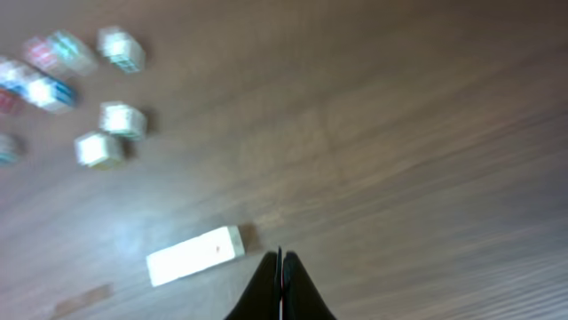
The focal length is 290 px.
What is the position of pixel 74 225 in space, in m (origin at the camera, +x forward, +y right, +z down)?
(0.344, -0.249, 0.080)

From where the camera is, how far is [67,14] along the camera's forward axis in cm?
41.6

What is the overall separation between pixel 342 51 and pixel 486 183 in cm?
19.0

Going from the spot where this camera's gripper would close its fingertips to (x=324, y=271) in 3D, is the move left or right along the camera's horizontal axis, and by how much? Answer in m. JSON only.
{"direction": "right", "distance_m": 0.041}

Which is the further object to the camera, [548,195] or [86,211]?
[86,211]

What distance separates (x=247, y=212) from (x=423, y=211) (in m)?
0.17

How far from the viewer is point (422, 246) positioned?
0.26 m

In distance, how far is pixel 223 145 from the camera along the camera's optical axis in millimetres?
320

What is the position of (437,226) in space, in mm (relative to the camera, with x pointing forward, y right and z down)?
(258, 141, 60)

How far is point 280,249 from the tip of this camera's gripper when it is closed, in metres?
0.20

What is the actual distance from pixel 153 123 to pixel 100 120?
8.0 cm

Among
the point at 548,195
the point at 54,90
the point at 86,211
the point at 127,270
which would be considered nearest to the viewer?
the point at 548,195

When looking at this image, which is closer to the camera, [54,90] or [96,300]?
[96,300]

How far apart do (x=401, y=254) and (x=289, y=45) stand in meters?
0.25

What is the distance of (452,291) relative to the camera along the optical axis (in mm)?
246

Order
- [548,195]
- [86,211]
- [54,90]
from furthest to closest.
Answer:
[54,90] > [86,211] > [548,195]

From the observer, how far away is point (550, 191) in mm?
244

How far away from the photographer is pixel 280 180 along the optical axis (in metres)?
0.30

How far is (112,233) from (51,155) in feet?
0.48

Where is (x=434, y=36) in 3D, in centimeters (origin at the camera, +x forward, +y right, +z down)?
(29.1, 15.6, -12.5)

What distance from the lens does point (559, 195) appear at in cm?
24.2

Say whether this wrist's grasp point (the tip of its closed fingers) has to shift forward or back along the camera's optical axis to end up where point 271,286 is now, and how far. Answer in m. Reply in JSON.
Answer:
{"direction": "back", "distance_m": 0.027}

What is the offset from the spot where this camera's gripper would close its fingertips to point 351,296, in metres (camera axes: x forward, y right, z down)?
(0.168, 0.065, 0.091)

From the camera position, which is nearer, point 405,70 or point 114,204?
point 405,70

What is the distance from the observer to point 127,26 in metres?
0.39

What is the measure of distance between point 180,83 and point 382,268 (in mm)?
301

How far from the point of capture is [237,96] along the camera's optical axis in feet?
1.08
